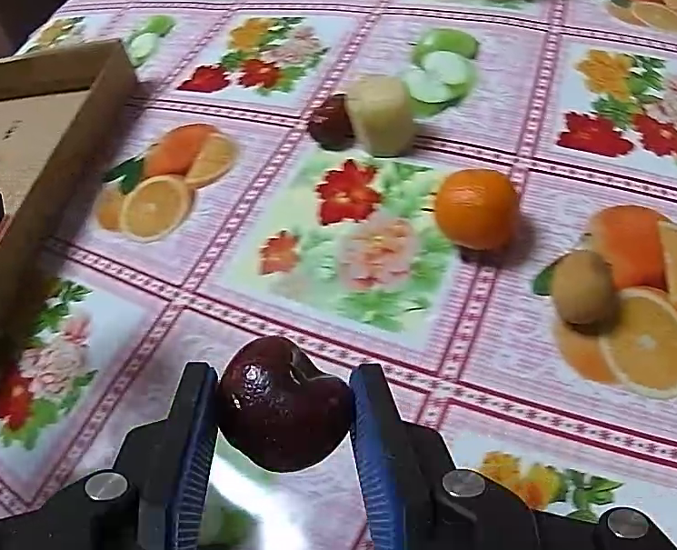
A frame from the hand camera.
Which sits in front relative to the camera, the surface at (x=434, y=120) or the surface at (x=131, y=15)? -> surface at (x=434, y=120)
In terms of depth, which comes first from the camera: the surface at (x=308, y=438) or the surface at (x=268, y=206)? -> surface at (x=308, y=438)
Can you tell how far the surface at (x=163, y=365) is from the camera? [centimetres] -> 23.0
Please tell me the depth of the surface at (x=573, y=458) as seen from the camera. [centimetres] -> 17.6
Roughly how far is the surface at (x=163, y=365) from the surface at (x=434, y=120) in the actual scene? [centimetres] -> 18.4
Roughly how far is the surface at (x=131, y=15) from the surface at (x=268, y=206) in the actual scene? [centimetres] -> 30.2
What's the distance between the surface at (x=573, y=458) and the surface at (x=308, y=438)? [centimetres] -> 11.4
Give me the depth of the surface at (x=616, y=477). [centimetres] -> 16.8
